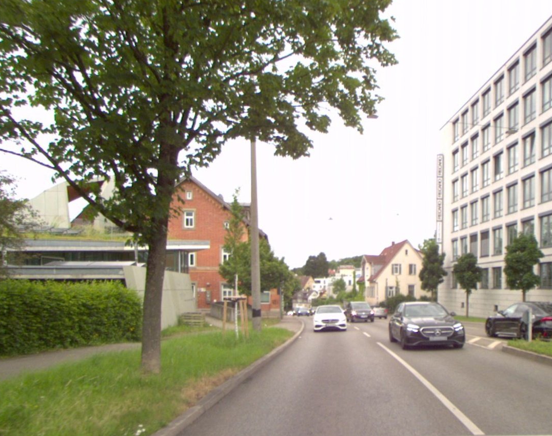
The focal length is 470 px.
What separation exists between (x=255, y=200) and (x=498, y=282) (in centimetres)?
3570

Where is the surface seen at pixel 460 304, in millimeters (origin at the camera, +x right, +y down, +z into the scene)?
(20756, 9485, 48903)

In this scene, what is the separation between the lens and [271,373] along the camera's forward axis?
10.4 meters

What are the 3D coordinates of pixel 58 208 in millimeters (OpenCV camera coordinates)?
(-17142, -377, 41716)

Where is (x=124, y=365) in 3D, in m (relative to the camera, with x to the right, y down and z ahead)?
(-2.91, 2.94, 9.38)

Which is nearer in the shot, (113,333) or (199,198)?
(113,333)

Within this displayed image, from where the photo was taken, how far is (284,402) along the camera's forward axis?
7.35 m

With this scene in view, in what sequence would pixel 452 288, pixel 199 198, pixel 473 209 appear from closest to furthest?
pixel 199 198, pixel 473 209, pixel 452 288

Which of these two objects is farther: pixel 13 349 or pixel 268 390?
pixel 13 349

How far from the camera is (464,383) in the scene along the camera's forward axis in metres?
8.15

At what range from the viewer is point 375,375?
954 centimetres

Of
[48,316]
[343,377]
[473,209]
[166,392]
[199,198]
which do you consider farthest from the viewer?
[473,209]

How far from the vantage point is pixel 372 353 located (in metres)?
13.8

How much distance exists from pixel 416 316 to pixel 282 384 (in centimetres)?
932

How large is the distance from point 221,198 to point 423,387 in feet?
122

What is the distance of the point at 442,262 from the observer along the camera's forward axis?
5165 cm

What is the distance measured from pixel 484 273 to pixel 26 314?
38128 millimetres

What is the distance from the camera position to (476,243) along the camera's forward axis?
151 ft

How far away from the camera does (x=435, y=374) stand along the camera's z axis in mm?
9326

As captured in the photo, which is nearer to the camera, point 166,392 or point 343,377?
point 166,392

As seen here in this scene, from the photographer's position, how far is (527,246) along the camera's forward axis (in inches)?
1207

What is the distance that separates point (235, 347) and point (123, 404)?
6800mm

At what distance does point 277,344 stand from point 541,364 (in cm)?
848
